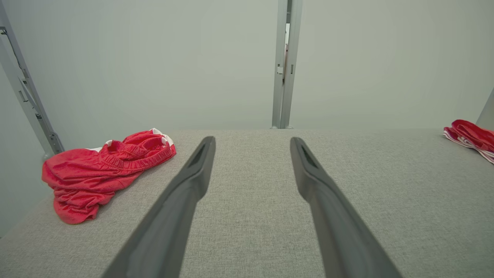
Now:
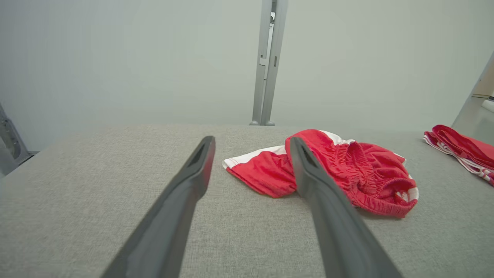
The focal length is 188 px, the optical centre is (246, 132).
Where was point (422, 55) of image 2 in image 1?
[438, 53]
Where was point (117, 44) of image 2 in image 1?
[149, 61]
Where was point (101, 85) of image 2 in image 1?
[135, 98]
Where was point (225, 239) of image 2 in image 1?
[263, 220]
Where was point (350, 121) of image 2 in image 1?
[369, 122]
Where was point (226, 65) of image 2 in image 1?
[246, 75]
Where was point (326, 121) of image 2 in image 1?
[344, 123]
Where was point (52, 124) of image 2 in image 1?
[91, 135]
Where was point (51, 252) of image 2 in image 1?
[121, 233]
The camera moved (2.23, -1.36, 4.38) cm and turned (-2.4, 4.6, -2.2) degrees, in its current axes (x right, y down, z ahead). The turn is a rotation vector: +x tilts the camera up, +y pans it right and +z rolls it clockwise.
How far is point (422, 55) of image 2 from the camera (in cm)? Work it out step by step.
Same point in image 1: (438, 53)
Lens distortion: too large to triangulate
Depth by eye ≈ 71.7 cm
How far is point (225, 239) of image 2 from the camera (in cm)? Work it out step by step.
Same point in image 1: (263, 220)
Lens distortion: small
Corrected for the turn = (263, 220) rotated by (2.4, -4.6, 2.2) degrees = (245, 211)
Disparity in y = 211 - 239 = -28 px
Pixels from centre = 211 - 132 = 79 px
Depth = (focal length * move down - pixels from centre * move ahead) / disparity = (188 * (-1.36) - 79 * 4.38) / (-28) = (-255.68 - 346.02) / (-28) = -601.7 / (-28) = 21.5 cm
